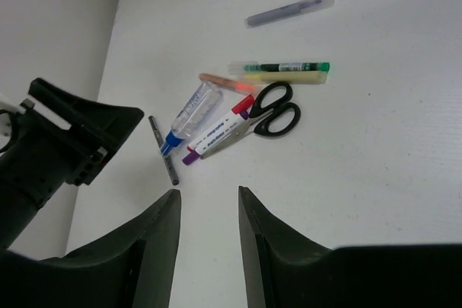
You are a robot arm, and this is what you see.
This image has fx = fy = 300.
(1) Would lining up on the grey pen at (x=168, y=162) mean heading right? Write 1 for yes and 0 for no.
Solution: 0
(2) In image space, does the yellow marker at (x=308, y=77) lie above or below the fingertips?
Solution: above
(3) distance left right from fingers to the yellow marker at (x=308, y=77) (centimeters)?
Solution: 10.1 cm to the right
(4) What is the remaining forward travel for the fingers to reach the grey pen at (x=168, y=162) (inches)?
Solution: approx. 8.2 in
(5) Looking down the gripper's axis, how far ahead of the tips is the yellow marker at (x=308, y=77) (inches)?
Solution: approx. 7.5 in
